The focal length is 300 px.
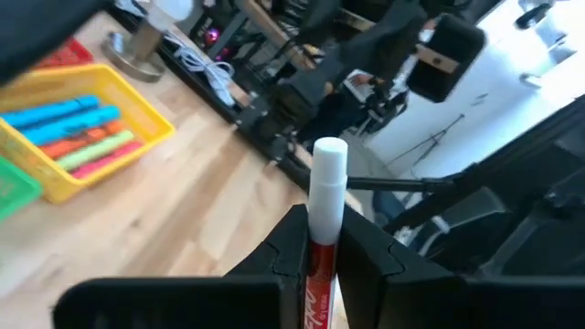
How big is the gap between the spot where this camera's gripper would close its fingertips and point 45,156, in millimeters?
239

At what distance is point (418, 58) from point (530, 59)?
487.2 centimetres

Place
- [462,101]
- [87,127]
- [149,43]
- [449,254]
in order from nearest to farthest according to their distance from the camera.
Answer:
[87,127] < [149,43] < [449,254] < [462,101]

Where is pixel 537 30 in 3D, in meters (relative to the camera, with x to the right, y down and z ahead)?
(3.120, -1.754, 3.753)

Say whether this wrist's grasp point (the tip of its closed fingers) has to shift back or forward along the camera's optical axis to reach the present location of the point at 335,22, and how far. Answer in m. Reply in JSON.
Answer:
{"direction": "forward", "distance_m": 0.129}

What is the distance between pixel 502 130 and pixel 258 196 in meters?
4.594

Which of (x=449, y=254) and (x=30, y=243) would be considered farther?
(x=449, y=254)

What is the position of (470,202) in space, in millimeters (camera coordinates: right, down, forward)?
(1278, 254, 2136)

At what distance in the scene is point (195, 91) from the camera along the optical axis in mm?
581

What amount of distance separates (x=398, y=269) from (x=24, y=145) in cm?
28.4

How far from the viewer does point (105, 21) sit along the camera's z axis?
0.508m

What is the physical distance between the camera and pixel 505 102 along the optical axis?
420.5 centimetres

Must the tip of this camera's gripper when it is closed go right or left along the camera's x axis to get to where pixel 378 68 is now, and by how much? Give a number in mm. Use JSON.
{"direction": "right", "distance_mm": 61}

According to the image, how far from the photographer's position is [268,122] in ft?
1.950

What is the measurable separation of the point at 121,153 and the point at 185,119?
177 millimetres

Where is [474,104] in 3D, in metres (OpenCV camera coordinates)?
(2.693, -0.938, 4.383)

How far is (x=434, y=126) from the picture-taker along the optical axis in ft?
15.768

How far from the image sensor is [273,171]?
0.610 m

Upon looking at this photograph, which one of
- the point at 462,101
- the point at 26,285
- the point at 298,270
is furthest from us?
the point at 462,101

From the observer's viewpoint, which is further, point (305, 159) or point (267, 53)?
point (267, 53)

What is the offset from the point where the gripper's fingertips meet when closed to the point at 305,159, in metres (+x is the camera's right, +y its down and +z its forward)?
(0.019, -0.039, 0.653)

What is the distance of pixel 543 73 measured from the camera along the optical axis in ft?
12.540

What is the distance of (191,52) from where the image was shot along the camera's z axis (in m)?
0.605

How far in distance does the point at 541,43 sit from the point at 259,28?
400.0 centimetres

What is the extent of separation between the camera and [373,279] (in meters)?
0.064

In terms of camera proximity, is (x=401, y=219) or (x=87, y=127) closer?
(x=87, y=127)

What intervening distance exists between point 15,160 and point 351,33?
0.953 feet
